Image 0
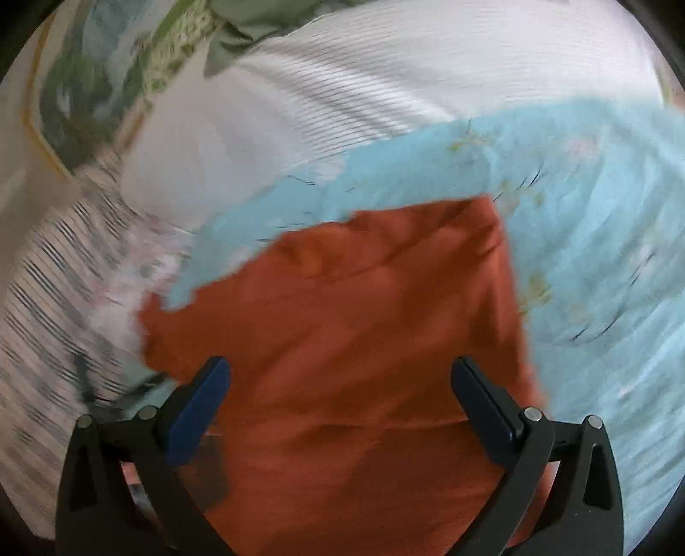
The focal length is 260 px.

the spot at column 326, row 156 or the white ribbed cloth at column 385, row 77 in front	The white ribbed cloth at column 385, row 77.
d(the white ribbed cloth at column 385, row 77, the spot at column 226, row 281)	43.6 centimeters.
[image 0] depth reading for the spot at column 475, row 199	21.7 centimeters.
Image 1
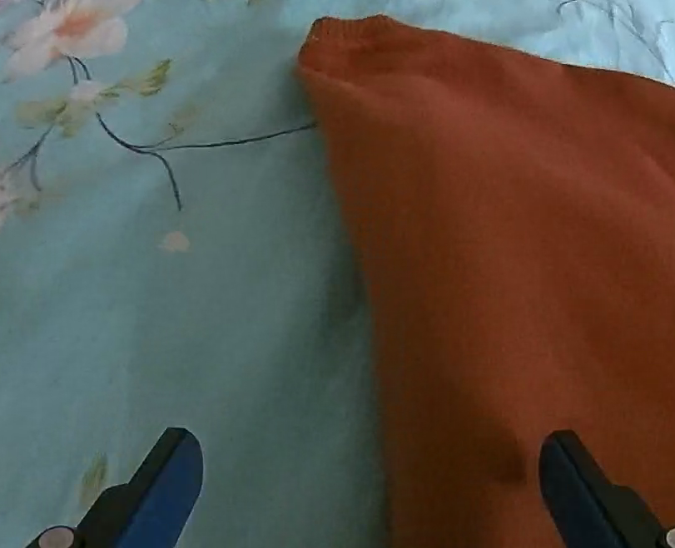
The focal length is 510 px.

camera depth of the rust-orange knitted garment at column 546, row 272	15.9 centimeters.
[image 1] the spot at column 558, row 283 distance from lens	15.8 centimeters.
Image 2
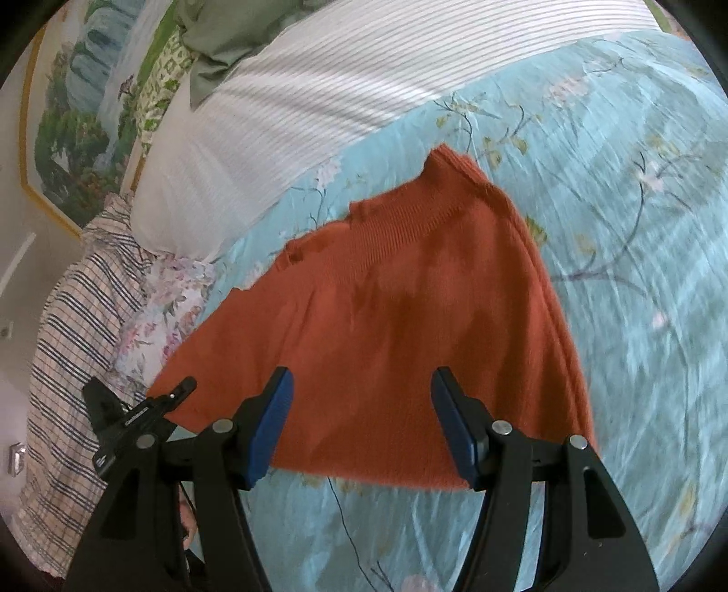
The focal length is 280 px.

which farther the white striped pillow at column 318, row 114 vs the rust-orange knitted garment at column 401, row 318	The white striped pillow.
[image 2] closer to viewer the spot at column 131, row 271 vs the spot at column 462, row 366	The spot at column 462, row 366.
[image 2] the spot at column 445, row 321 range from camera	17.8 centimeters.
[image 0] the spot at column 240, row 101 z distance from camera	36.3 centimeters.
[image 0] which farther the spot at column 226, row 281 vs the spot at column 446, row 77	The spot at column 226, row 281.
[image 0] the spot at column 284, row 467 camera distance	20.4 centimeters.
